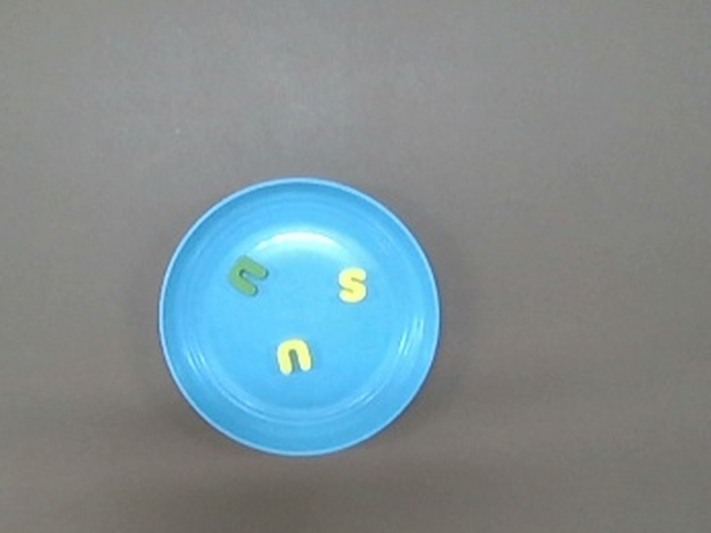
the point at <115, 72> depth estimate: 56.1 cm
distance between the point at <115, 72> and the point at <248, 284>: 17.8 cm
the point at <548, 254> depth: 59.1 cm
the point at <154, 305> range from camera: 57.3 cm
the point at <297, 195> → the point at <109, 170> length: 13.8 cm
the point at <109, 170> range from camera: 56.5 cm
